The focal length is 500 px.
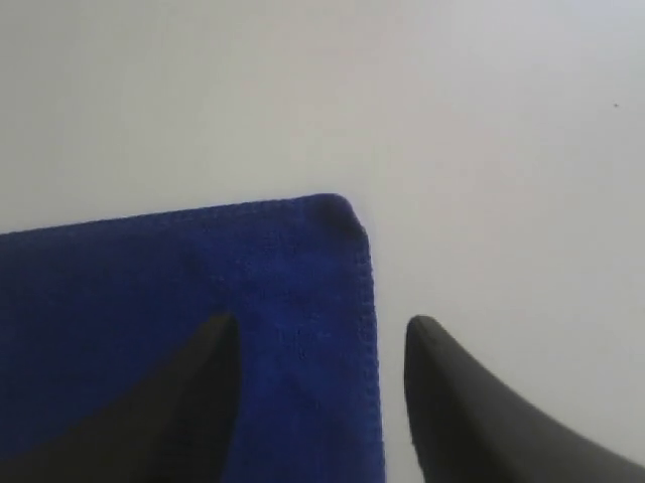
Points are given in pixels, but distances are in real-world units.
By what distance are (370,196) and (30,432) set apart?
0.147m

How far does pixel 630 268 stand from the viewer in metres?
0.190

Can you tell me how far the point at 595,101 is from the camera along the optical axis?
199 millimetres

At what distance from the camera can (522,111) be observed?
19.8 cm

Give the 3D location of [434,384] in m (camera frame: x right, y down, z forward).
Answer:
(0.021, 0.031, 0.094)

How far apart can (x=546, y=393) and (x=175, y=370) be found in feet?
0.487

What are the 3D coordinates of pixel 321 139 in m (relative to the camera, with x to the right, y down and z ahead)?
(0.000, -0.031, 0.194)

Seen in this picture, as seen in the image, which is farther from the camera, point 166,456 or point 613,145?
point 613,145

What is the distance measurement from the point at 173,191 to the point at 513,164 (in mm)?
132

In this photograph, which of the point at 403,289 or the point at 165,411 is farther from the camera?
the point at 403,289

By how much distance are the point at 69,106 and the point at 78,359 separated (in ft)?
0.313

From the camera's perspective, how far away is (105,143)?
0.629 feet

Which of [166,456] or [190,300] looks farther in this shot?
[190,300]

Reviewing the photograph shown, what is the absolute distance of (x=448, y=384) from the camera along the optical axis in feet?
0.281

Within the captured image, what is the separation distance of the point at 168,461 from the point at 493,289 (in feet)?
0.483

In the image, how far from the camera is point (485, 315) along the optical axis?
186 millimetres

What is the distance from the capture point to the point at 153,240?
0.185 metres

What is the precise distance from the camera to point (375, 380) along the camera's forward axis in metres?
0.181

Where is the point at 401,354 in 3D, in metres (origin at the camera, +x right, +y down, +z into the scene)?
(0.030, 0.050, 0.184)

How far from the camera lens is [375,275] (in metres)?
0.187

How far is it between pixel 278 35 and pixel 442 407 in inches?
6.26
